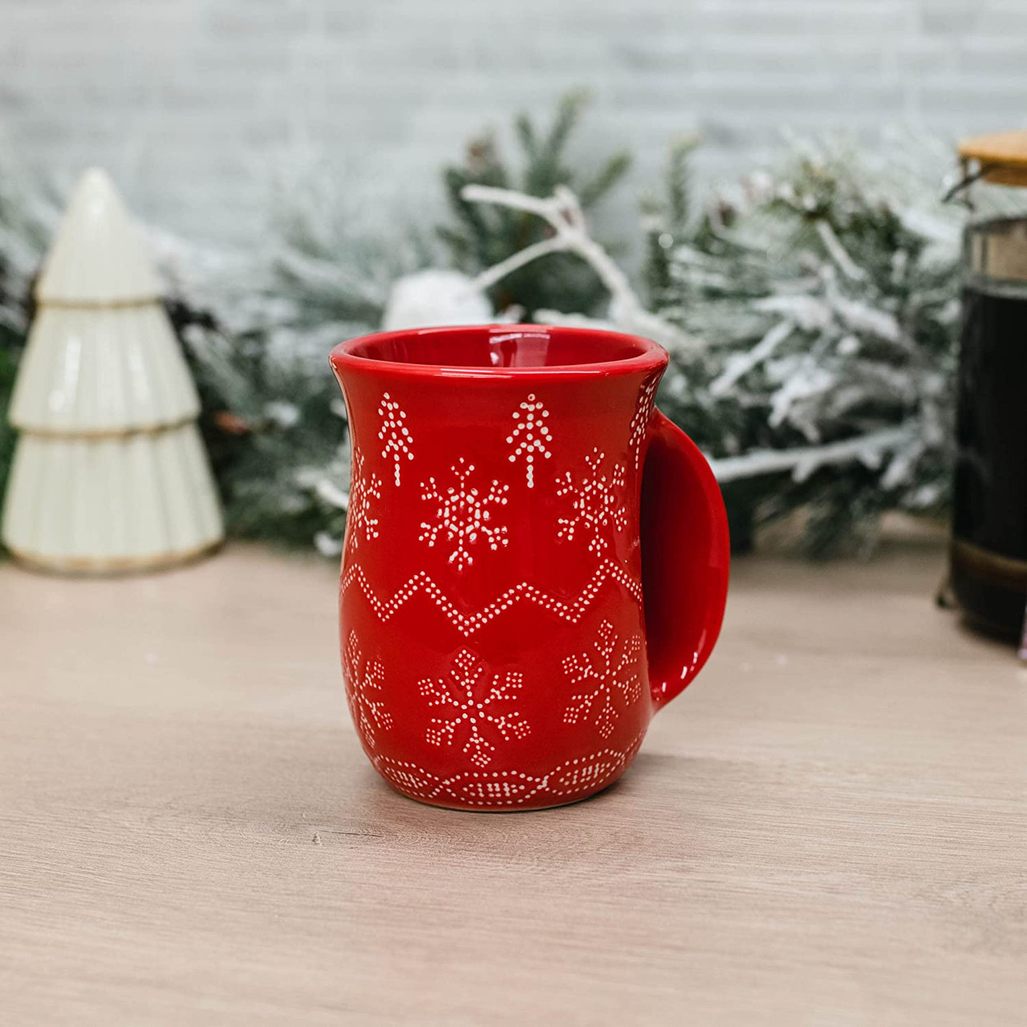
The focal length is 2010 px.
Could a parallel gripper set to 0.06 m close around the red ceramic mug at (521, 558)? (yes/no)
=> No
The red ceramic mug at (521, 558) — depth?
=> 52.3 cm
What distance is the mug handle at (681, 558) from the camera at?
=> 56.7 cm
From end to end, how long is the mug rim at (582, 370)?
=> 8.8 cm
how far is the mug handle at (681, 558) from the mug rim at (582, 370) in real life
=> 7.9 cm
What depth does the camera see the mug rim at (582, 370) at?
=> 51.3 cm
